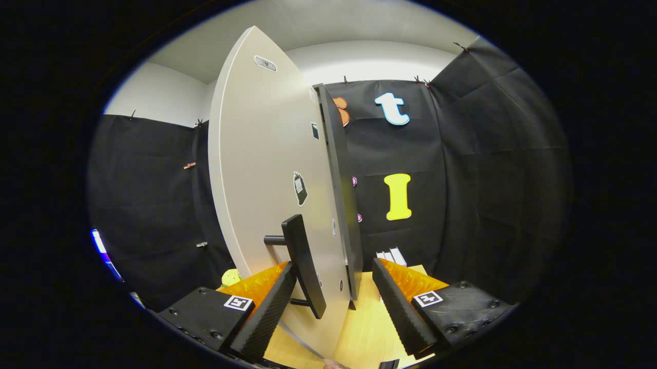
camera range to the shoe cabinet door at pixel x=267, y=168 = 6.2 inches.
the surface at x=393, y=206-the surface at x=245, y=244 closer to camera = The surface at x=245, y=244.
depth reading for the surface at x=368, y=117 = 31.2 inches.
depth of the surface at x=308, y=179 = 10.0 inches.
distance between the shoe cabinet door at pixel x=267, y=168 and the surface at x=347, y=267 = 14.6 inches.
